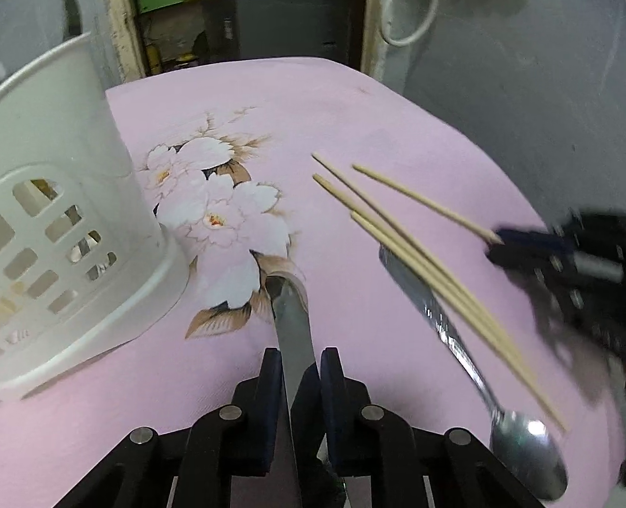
Q1. Work out how far the surface at (166, 397) is from the camera's viewpoint. Reply in plain English.
A1. The distance from the camera to the surface at (166, 397) comes out to 4.1 inches.

Q2. Give a pixel on the pink flowered table, and its distance along the optical axis in inches.
A2. (343, 107), 10.6 inches

